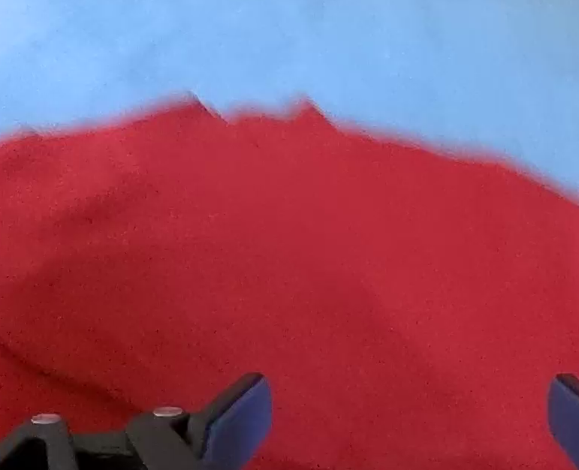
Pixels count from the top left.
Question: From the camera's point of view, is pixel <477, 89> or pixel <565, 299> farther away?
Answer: pixel <477, 89>

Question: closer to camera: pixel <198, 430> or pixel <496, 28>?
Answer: pixel <198, 430>

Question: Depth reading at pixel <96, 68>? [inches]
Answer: 19.2

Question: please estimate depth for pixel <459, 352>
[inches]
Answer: 8.0

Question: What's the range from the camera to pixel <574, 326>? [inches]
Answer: 8.0

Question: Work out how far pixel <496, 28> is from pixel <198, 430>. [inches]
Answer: 17.4

